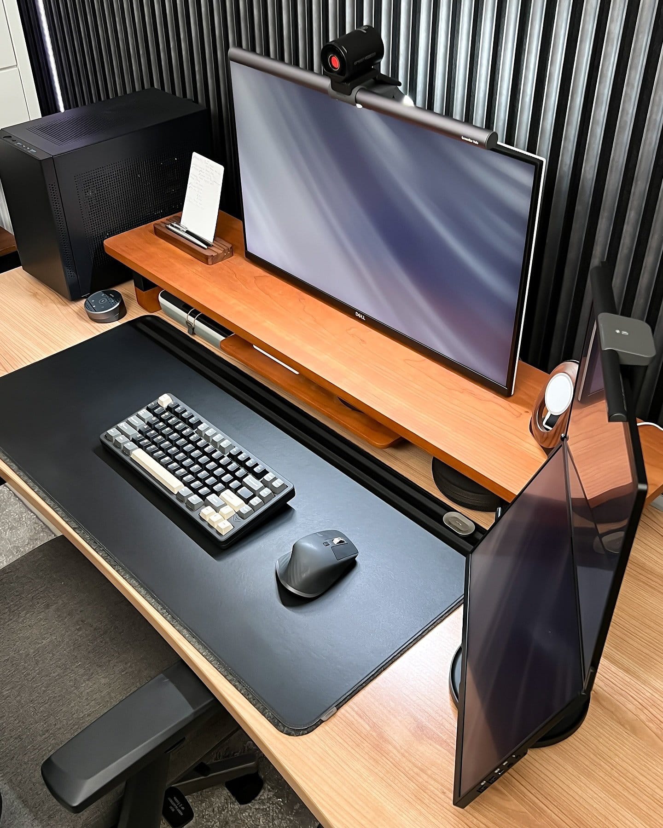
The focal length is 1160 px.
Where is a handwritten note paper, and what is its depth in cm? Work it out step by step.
Pixel: (202, 197)
Endpoints: (200, 238), (205, 157)
Size in the image = sqrt((205 - 200)^2 + (238 - 157)^2) = 81 px
Real size ≈ 15.0 cm
Depth = focal length * real size / size in the image = 1160 * 15.0 / 81 = 214.8 cm
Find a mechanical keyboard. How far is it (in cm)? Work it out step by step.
Pixel: (199, 468)
Endpoints: (123, 421), (272, 515)
Size in the image = sqrt((272 - 123)^2 + (515 - 421)^2) = 176 px
Real size ≈ 27.5 cm
Depth = focal length * real size / size in the image = 1160 * 27.5 / 176 = 181.2 cm
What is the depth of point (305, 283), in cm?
202.2
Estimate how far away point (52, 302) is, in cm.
224.6
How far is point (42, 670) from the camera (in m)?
1.754
